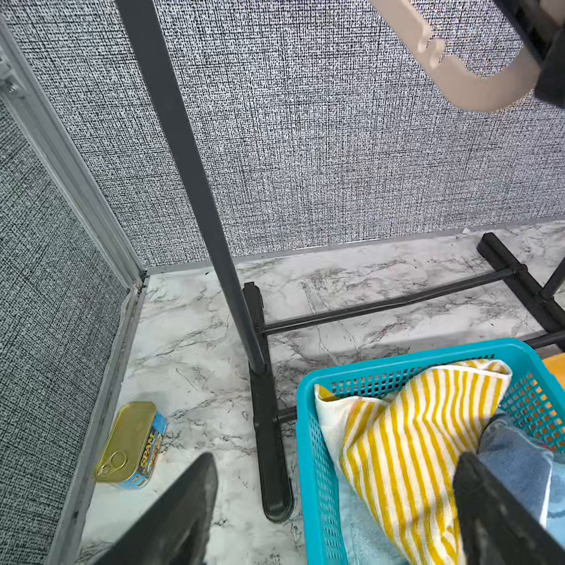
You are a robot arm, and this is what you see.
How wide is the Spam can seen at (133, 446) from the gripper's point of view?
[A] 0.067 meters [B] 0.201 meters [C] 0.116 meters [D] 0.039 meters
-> [A] 0.067 meters
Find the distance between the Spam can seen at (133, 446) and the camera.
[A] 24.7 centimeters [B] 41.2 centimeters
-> [B] 41.2 centimeters
